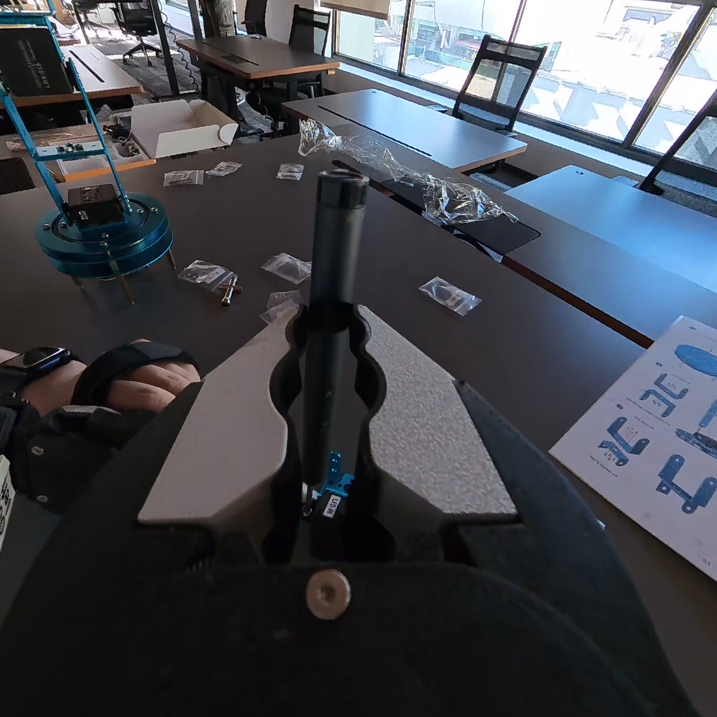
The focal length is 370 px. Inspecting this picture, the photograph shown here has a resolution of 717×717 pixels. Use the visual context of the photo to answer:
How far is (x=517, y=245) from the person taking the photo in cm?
51.8

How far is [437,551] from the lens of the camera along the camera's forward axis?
2.40 inches

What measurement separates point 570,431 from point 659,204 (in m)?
1.739

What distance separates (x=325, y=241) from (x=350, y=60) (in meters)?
5.549

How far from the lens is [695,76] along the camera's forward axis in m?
2.414

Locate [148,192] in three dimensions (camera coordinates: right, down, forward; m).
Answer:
(-0.330, -0.260, 0.533)

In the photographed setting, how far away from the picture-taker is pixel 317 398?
16.2 centimetres

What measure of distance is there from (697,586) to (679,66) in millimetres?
3523

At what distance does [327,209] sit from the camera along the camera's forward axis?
117 millimetres

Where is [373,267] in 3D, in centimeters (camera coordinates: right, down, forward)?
(1.6, -11.7, 45.8)

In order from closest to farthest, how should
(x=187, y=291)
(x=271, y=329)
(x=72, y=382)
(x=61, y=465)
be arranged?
(x=271, y=329)
(x=61, y=465)
(x=72, y=382)
(x=187, y=291)

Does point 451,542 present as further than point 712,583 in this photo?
No

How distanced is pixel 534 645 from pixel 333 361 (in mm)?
113

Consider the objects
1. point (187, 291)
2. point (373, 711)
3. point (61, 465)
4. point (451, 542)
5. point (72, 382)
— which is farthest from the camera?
point (187, 291)

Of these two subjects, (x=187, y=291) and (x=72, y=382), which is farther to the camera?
(x=187, y=291)

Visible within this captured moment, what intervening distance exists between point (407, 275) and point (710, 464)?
12.53 inches

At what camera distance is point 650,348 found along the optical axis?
1.329 ft

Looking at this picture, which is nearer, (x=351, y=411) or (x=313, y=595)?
(x=313, y=595)

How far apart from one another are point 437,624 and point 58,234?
0.438 meters

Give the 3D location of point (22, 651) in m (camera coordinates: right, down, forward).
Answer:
(-0.045, 0.038, 0.047)

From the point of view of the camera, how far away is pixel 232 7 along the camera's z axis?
10.666 feet

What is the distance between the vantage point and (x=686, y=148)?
1.780 meters

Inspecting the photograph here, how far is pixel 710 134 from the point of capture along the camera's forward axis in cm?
171.5
